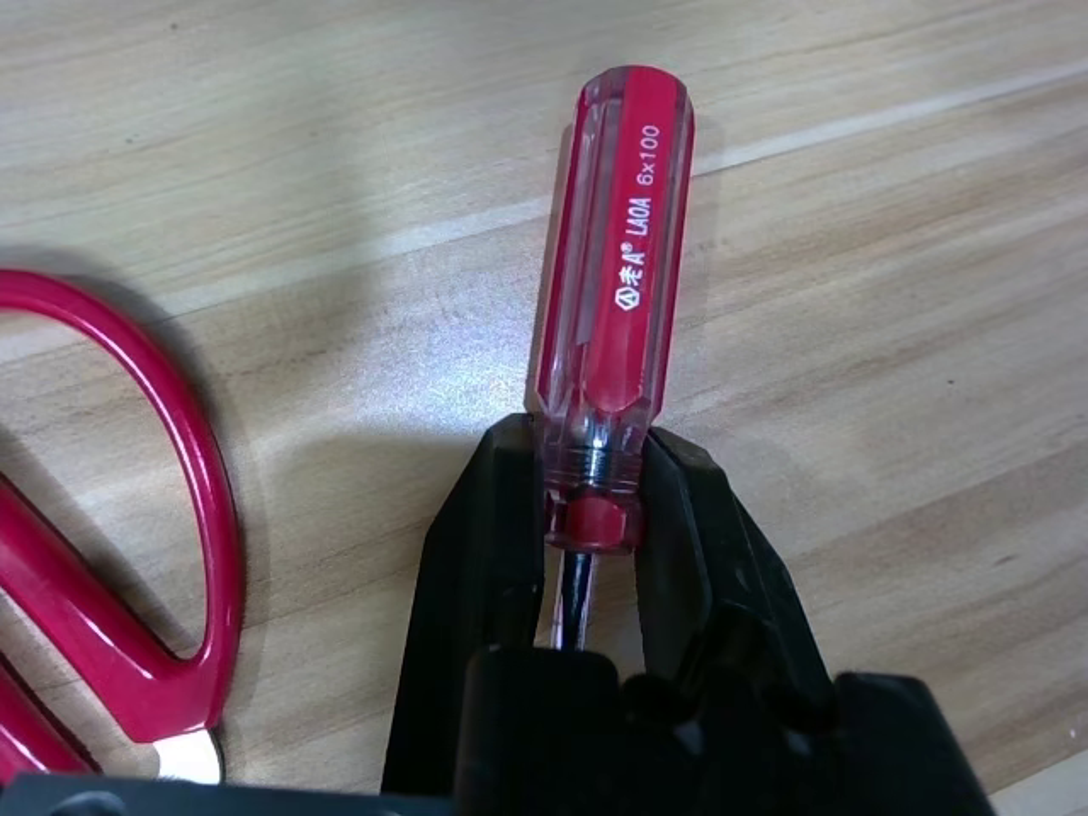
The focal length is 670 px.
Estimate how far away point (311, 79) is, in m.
0.126
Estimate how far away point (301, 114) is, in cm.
12.5
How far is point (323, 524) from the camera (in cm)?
12.2
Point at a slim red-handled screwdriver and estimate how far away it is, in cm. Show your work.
Position in the image: (612, 255)
Edges: (542, 349), (665, 365)
Span in the image = √((665 − 542)² + (365 − 349)²) = 124 px
Physical span ≈ 2.1 cm
Distance from the camera = focal length × physical span / span in the image = 670 × 2.1 / 124 = 11.3 cm
